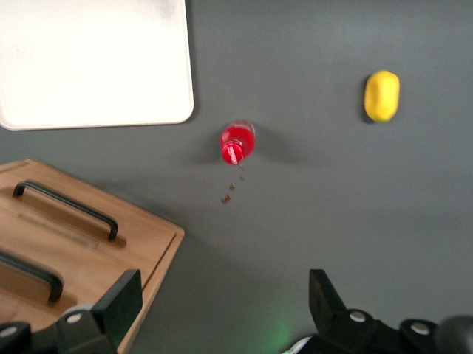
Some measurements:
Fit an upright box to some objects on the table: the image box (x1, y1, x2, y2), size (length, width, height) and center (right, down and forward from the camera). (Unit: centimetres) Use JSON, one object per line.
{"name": "red bottle", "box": [220, 121, 256, 164], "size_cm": [4.6, 4.1, 18.3], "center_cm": [0.4, -6.3, 43.2]}
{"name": "yellow lemon", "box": [364, 70, 400, 122], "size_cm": [7.9, 4.3, 4.9], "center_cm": [23.8, -13.5, 46.8]}

